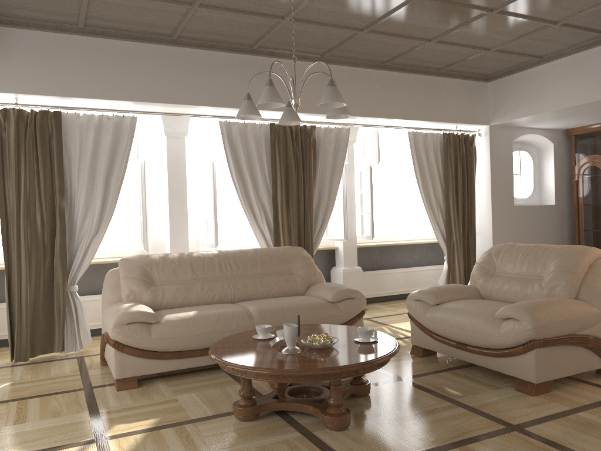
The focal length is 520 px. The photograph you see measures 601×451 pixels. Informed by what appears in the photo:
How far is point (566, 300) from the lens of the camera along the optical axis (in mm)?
3498

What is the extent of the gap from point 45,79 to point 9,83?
0.93ft

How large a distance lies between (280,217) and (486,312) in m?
2.49

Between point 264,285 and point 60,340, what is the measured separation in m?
1.87

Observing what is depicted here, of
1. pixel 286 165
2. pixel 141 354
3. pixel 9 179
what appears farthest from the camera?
pixel 286 165

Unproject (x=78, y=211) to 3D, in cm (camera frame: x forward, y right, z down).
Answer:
(478, -204, -13)

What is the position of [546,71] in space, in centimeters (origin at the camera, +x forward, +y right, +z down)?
(599, 283, -177)

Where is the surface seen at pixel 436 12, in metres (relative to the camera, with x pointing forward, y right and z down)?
(4.48, 1.17, -1.83)

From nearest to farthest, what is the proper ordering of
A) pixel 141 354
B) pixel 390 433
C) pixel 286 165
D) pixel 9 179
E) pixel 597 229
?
pixel 390 433
pixel 141 354
pixel 9 179
pixel 286 165
pixel 597 229

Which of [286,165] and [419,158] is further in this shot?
[419,158]

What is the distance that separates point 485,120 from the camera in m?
6.75

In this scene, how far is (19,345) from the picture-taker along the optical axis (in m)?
4.48

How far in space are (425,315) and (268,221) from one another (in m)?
2.18

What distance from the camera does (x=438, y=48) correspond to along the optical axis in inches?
215

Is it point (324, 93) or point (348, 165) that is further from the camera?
point (348, 165)

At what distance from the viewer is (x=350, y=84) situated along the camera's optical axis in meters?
5.86

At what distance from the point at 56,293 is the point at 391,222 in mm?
4438

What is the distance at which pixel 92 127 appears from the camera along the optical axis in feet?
15.8

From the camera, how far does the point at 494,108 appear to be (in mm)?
6696

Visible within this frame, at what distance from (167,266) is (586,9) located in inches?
167

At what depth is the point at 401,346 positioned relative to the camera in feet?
15.1

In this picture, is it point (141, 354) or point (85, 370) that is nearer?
point (141, 354)

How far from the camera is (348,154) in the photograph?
255 inches
